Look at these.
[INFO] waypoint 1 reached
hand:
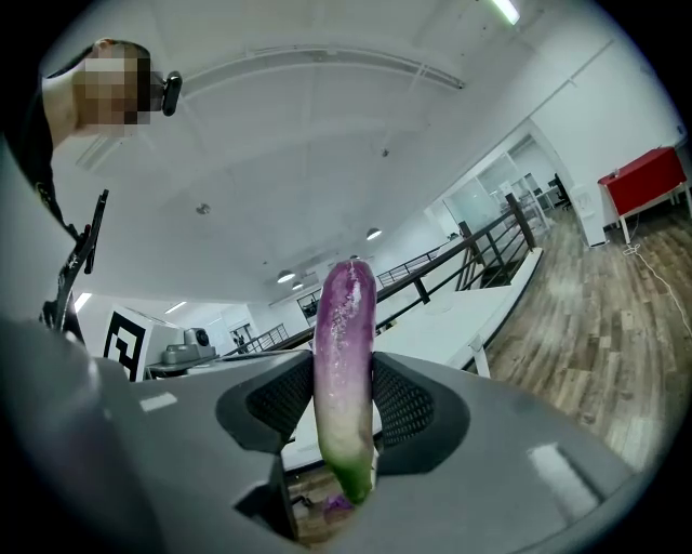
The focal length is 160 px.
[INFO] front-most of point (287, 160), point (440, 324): point (440, 324)
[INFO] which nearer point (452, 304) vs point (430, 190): point (452, 304)
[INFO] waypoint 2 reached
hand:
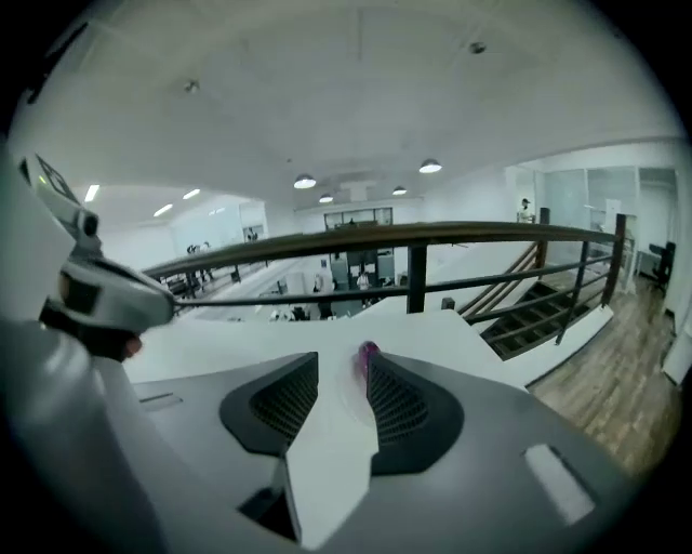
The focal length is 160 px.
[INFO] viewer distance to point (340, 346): 1.3 ft
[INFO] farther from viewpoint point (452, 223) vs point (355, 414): point (452, 223)
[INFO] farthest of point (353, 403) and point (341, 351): point (341, 351)
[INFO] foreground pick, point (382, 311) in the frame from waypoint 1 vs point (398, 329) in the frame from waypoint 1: point (398, 329) in the frame from waypoint 1
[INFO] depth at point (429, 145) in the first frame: 10.3 ft
